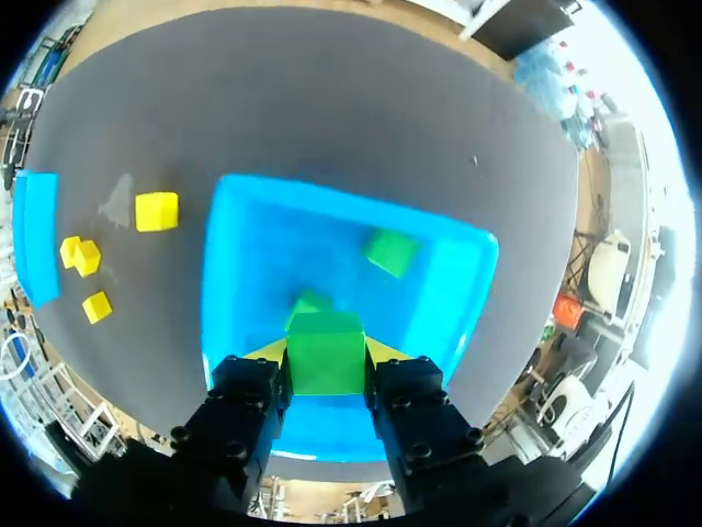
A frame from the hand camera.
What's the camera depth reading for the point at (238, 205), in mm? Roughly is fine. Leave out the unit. 126
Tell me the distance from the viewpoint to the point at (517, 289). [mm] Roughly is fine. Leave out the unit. 209
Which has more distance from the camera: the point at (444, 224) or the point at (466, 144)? point at (466, 144)
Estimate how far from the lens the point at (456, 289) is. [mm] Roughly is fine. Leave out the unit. 148
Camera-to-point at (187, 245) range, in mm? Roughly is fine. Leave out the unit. 179
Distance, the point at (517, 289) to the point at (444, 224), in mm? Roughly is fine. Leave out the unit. 188
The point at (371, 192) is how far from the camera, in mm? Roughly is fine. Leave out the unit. 178
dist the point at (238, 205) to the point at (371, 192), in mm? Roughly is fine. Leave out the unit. 102
